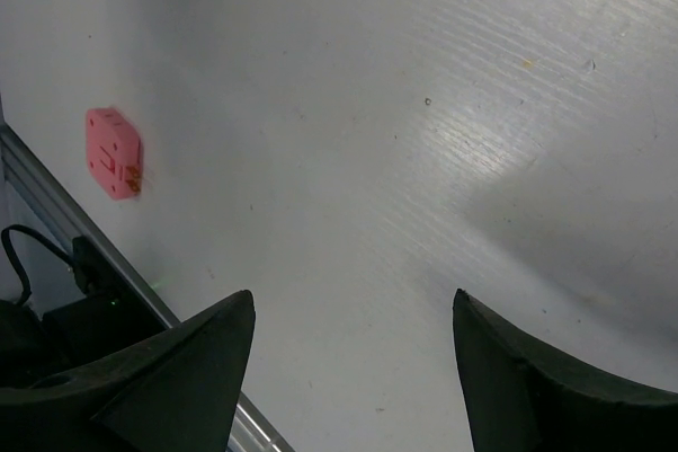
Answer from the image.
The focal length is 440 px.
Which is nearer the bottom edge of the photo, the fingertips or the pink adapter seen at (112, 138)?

the fingertips

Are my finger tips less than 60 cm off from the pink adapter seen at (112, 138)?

yes

